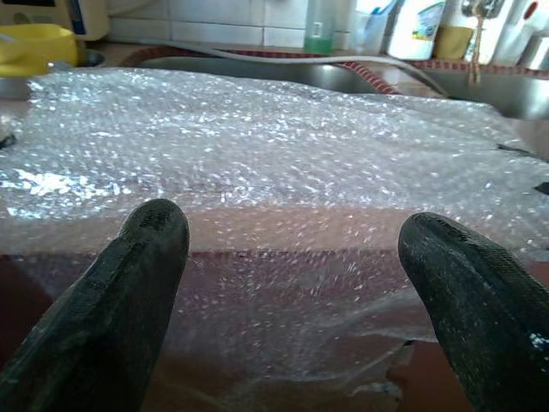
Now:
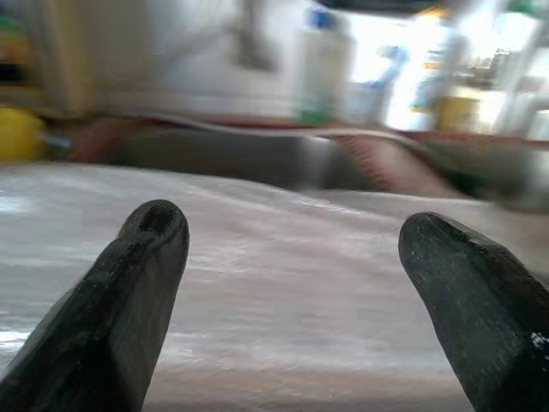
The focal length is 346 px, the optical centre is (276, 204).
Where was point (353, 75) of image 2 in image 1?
[359, 4]
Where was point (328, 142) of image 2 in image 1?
[336, 69]
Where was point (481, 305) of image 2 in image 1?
on the gripper
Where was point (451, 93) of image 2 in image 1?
[452, 23]
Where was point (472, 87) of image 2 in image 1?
[471, 17]
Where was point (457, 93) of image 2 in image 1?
[457, 23]
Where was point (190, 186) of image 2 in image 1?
[235, 84]
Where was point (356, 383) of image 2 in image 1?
[397, 221]
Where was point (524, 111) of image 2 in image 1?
[520, 40]
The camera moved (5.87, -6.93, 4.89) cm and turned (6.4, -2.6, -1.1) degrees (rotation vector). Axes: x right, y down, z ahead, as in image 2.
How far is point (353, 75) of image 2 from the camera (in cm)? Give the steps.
In image 1: (359, 4)
Lens distortion: small
Without the rotation = (359, 4) rotated by (-6.4, 2.6, 1.1) degrees = (374, 52)
Parallax in y = 52 - 75 = -23 px
Pixels from centre = 52 - 204 = -152 px
Depth = (focal length * move down - pixels from centre * move ahead) / parallax = (346 * (-6.93) - (-152) * 4.89) / (-23) = (-2397.78 - (-743.28)) / (-23) = -1654.5 / (-23) = 71.9 cm
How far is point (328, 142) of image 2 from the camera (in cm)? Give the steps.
In image 1: (336, 69)
Lens distortion: small
Without the rotation = (336, 69) rotated by (-6.4, 2.6, 1.1) degrees = (352, 112)
Parallax in y = 112 - 142 = -30 px
Pixels from centre = 112 - 204 = -92 px
Depth = (focal length * move down - pixels from centre * move ahead) / parallax = (346 * (-6.93) - (-92) * 4.89) / (-30) = (-2397.78 - (-449.88)) / (-30) = -1947.9 / (-30) = 64.9 cm
